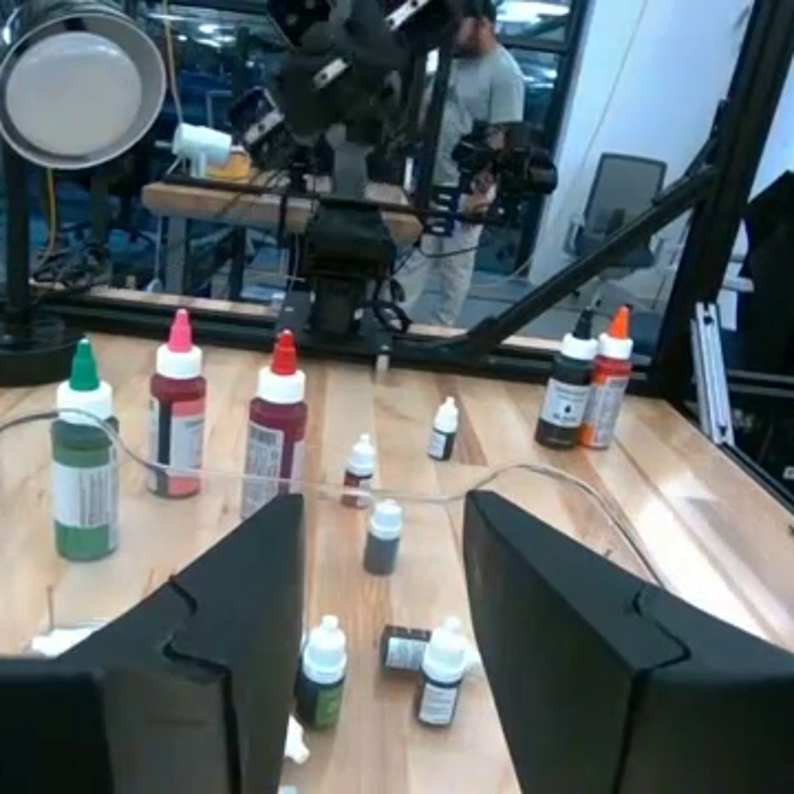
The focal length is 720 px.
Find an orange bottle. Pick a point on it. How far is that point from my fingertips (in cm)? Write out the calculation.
Where the fingertips would meet: at (392, 529), depth: about 11.0 cm
Orange bottle: at (616, 345), depth: about 60.3 cm
Ahead = object depth - fingertip depth = 60.3 - 11.0 = 49.3 cm
Right of the fingertips: about 23.6 cm
Down from the fingertips: about -6.9 cm
Total distance = sqrt(ahead^2 + right^2 + down^2) = sqrt(49.3^2 + 23.6^2 + (-6.9)^2) = 55.1 cm
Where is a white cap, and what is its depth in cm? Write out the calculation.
Pixel: (323, 660)
Edge pixels: (324, 616), (324, 682)
Apparent span = 682 - 616 = 66 px
True span: about 2.6 cm
Depth = focal length * true span / apparent span = 720 * 2.6 / 66 = 28.4 cm
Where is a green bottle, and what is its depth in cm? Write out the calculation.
Pixel: (82, 444)
Edge pixels: (81, 340), (87, 558)
Apparent span = sqrt((87 - 81)^2 + (558 - 340)^2) = 218 px
True span: about 12.0 cm
Depth = focal length * true span / apparent span = 720 * 12.0 / 218 = 39.6 cm
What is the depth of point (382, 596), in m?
0.397
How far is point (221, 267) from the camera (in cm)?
254.0
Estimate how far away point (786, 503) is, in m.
0.574
